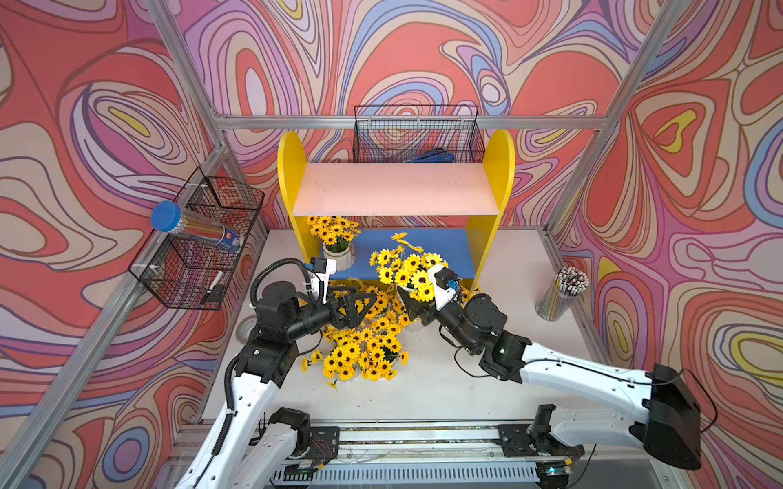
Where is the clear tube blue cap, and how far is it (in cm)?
(167, 216), 64.0 cm
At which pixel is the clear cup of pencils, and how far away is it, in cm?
(567, 285), 83.7 cm
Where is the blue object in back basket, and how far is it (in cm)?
(440, 155), 89.8 cm
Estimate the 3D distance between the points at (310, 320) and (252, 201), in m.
0.50
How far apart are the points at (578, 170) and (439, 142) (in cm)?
50.8
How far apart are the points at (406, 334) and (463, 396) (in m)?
0.24
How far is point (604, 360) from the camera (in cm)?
93.3
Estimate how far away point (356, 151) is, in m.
0.94
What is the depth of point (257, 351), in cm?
51.0
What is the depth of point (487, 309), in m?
0.53
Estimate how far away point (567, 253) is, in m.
1.18
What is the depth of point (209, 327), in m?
0.90
